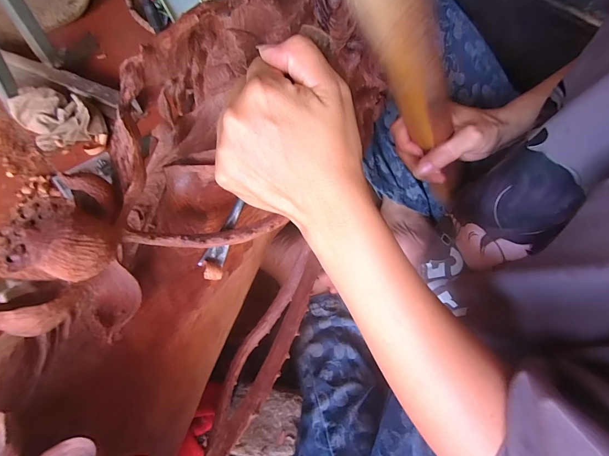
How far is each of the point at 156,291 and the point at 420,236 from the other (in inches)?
14.96

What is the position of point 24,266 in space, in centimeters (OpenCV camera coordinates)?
(-12.7, 1.7, 14.6)

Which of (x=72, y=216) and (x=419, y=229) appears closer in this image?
(x=72, y=216)

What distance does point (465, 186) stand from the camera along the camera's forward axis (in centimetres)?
36.2

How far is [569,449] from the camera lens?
154mm

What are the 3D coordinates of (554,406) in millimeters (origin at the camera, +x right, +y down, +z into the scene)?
(123, 88, 161)

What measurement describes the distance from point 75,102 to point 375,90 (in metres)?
0.537

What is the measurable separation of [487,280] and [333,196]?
181 mm

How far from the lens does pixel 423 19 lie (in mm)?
207

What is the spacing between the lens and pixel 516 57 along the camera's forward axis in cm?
61.8

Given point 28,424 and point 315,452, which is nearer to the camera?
point 28,424

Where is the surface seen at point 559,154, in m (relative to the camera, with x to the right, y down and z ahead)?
(0.184, -0.054, 0.236)

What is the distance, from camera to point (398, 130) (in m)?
0.324

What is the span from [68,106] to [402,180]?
0.586 m

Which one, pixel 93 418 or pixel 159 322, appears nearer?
pixel 93 418

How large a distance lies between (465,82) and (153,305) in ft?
1.532

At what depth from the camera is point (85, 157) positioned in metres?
0.560

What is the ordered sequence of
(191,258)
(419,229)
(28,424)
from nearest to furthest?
(28,424), (191,258), (419,229)

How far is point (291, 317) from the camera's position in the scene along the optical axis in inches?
9.24

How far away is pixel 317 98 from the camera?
17.6 centimetres

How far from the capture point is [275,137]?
17.5 centimetres

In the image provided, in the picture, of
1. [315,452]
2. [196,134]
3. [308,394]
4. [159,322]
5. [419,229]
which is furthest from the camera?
[419,229]

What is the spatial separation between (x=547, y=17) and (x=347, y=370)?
66.7 cm
